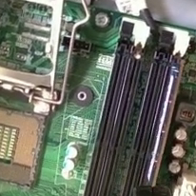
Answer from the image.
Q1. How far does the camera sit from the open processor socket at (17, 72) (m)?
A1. Its depth is about 0.206 m.

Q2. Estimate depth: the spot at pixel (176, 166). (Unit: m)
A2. Roughly 0.199 m.

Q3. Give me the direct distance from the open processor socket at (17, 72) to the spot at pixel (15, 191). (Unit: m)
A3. They're about 0.070 m apart.

